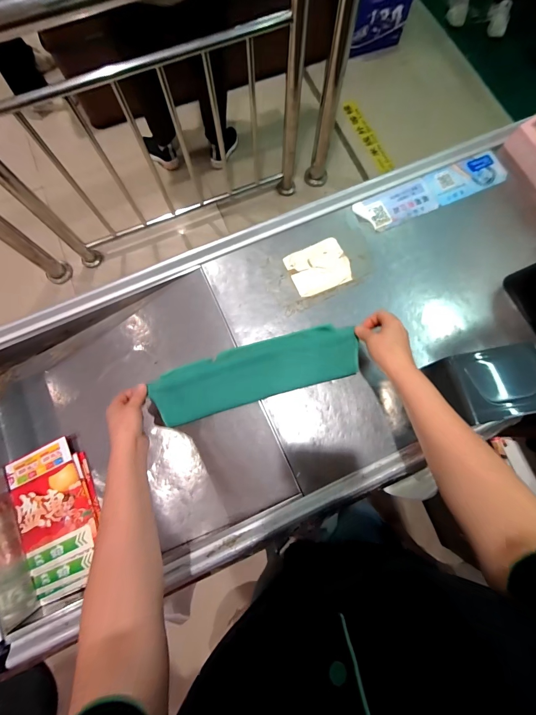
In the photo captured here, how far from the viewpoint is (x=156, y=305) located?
63.8 cm

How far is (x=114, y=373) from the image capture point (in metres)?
0.645

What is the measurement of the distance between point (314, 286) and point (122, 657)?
568 millimetres

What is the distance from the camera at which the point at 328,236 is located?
0.622 meters

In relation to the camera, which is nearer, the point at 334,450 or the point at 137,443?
the point at 137,443

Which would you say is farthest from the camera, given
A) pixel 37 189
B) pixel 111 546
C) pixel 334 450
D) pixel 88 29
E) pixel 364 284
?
pixel 37 189

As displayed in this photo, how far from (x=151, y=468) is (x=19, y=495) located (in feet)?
0.899

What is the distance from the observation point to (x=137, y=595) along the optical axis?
0.329 m

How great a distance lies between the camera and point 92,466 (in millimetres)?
608

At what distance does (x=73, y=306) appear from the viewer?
23.45 inches

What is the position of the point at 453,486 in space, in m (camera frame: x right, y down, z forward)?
(0.211, 0.147, 0.352)

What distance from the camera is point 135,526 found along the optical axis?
1.241 feet

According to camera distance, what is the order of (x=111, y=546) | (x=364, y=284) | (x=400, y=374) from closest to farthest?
(x=111, y=546) → (x=400, y=374) → (x=364, y=284)

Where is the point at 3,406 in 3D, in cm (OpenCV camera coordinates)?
(-56.1, 10.3, 65.3)

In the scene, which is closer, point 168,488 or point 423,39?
point 168,488

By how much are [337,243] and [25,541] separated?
2.705ft

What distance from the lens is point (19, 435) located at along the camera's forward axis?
65.1 centimetres

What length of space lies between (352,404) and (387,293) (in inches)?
8.85

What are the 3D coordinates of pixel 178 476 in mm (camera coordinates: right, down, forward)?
(-166, 221, 574)

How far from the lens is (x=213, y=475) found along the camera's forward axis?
1.850 feet

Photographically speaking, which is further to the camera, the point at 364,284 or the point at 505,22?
the point at 505,22

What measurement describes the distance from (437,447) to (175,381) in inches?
16.18

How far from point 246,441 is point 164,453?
0.157 m
